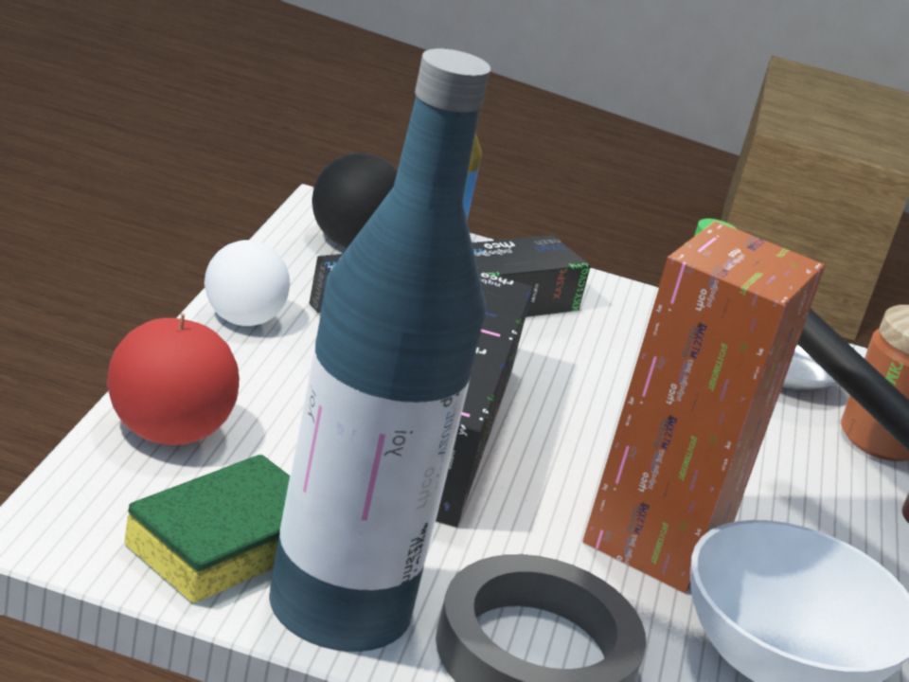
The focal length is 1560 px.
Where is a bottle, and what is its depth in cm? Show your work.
Position in the image: (386, 385)
Endpoints: (316, 334), (471, 365)
Span in pixels = √((471 - 316)² + (365 - 334)²) = 158 px
Actual span ≈ 7.4 cm
Distance = focal length · actual span / span in pixels = 1560 · 7.4 / 158 = 73.1 cm
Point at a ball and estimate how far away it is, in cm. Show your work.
Position in the image: (350, 194)
Endpoints: (320, 228), (375, 155)
Span in pixels = √((375 - 320)² + (228 - 155)²) = 91 px
Actual span ≈ 6.7 cm
Distance = focal length · actual span / span in pixels = 1560 · 6.7 / 91 = 114.9 cm
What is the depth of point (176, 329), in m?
0.889
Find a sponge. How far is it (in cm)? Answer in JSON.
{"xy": [212, 527], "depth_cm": 80.7}
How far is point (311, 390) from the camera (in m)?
0.739
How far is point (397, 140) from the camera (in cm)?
362.1
